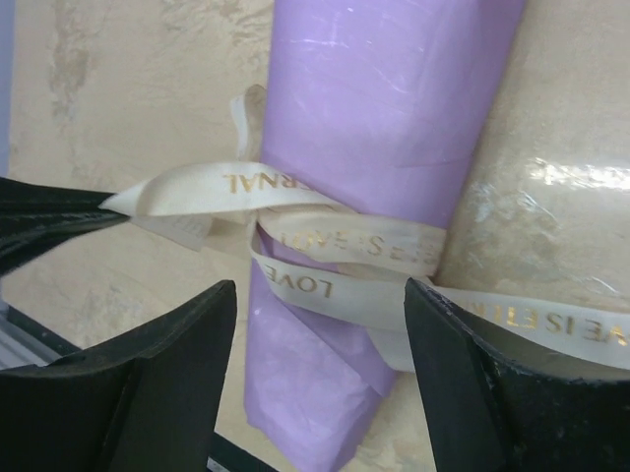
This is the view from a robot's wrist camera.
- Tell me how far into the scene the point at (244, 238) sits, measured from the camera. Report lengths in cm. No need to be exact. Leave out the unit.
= 29
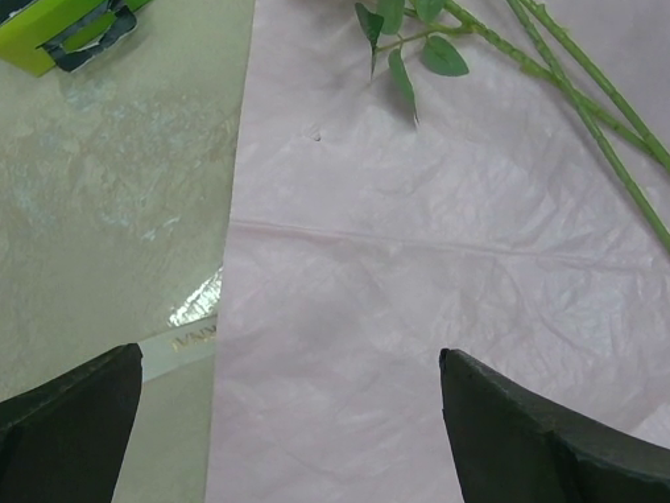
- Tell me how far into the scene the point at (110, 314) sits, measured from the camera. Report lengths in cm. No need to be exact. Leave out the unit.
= 32
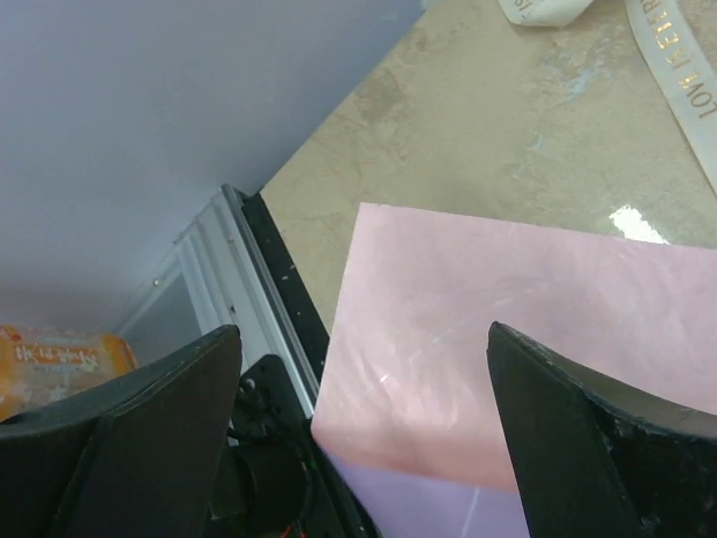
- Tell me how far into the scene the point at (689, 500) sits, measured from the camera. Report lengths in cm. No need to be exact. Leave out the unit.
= 6
